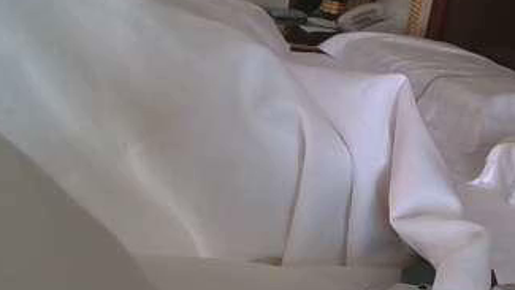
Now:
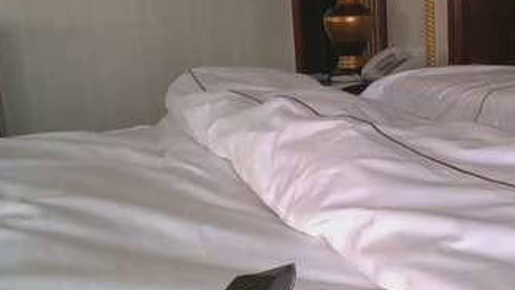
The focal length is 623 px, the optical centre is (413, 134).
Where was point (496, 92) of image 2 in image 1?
[444, 79]
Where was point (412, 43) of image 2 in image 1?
[399, 4]
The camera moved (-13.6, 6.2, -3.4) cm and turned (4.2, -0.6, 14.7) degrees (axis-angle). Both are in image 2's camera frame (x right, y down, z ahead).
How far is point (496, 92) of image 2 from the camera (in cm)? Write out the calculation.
Same point in image 1: (444, 79)
Lens distortion: small
Corrected for the turn = (444, 79) rotated by (-4.2, 0.6, -14.7) degrees = (441, 117)
Shift in x = 441 - 496 = -55 px
Pixels from centre = 441 - 413 = 28 px
Depth = (focal length × move right - pixels from centre × move ahead) / shift = (623 × (-13.6) - 28 × (-3.4)) / (-55) = (-8472.8 - (-95.2)) / (-55) = -8377.6 / (-55) = 152.3 cm
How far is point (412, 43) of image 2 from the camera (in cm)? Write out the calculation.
Same point in image 1: (399, 4)
Lens distortion: small
Corrected for the turn = (399, 4) rotated by (-4.2, 0.6, -14.7) degrees = (379, 57)
Shift in x = 379 - 412 = -33 px
Pixels from centre = 379 - 413 = -34 px
Depth = (focal length × move right - pixels from centre × move ahead) / shift = (623 × (-13.6) - (-34) × (-3.4)) / (-33) = (-8472.8 - 115.6) / (-33) = -8588.4 / (-33) = 260.3 cm
